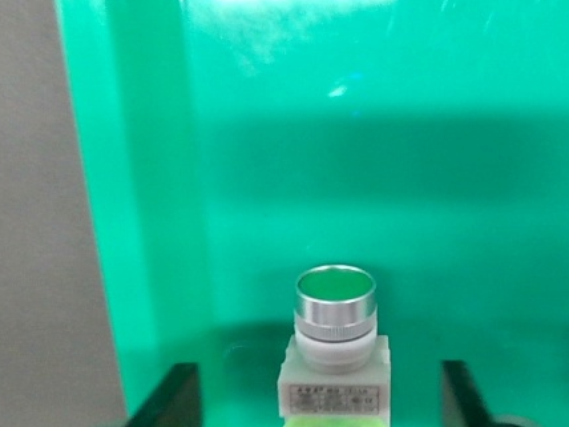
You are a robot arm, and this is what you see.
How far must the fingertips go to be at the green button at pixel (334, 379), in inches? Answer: 0.3 in
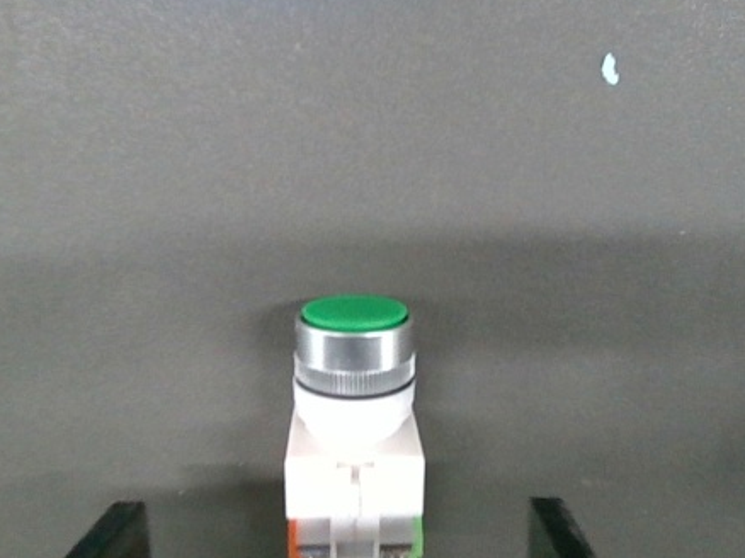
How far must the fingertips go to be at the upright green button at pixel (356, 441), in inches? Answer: 1.5 in
